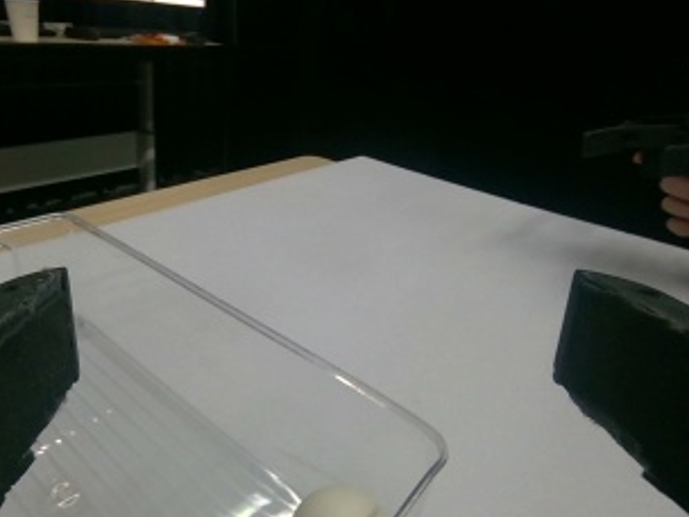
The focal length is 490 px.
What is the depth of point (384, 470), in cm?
25.4
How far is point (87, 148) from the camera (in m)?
1.890
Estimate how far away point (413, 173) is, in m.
0.720
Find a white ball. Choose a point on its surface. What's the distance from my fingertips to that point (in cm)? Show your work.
Where the fingertips would meet: pixel (314, 286), depth ≈ 11.4 cm
White ball: pixel (336, 506), depth ≈ 18.3 cm
Ahead = object depth - fingertip depth = 18.3 - 11.4 = 6.9 cm
Right of the fingertips ≈ 1.4 cm
Down from the fingertips ≈ 8.7 cm
Straight-line distance = √(ahead² + right² + down²) = √(6.9² + 1.4² + 8.7²) = 11.2 cm
